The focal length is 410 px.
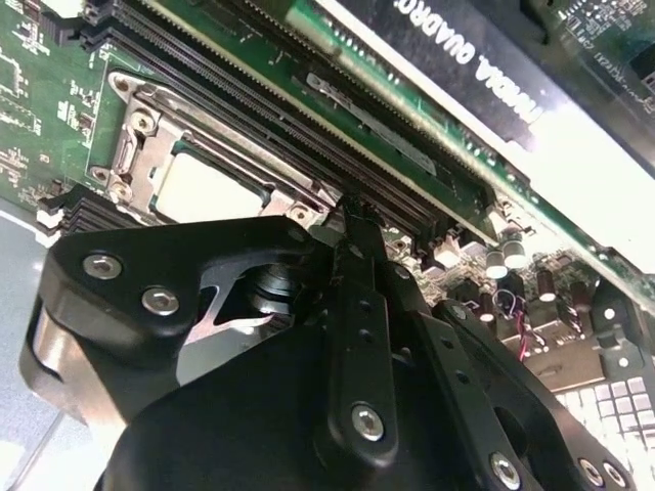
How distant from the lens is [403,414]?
7.5 cm

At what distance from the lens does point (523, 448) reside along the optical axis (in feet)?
0.27

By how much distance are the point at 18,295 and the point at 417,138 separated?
20.5 centimetres

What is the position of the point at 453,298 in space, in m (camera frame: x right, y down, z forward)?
(0.059, 0.025, 0.188)

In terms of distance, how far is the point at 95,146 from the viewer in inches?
6.80

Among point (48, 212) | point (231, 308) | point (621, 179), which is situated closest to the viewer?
point (621, 179)

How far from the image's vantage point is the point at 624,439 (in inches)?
5.64

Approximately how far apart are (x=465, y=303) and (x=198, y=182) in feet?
0.41

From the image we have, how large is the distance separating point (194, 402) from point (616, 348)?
0.17 meters

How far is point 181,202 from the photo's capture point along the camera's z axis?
0.17 meters

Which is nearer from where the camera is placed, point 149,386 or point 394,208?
point 149,386

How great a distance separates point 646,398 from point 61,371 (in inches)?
7.10

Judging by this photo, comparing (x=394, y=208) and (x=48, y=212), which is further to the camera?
(x=48, y=212)

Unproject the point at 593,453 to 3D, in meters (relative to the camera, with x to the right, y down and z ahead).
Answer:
(0.053, 0.041, 0.079)

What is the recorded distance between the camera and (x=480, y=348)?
103 millimetres

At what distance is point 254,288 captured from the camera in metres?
0.11

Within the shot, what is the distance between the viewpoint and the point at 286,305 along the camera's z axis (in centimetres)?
11.0

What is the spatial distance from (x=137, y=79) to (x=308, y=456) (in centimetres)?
13.6

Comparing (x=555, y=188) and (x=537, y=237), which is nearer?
(x=555, y=188)

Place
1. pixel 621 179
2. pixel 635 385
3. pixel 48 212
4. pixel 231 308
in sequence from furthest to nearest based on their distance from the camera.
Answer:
pixel 48 212, pixel 635 385, pixel 231 308, pixel 621 179

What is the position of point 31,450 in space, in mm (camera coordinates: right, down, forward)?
(-129, 91, 176)

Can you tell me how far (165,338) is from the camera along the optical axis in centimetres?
6.7

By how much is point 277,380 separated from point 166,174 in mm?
122
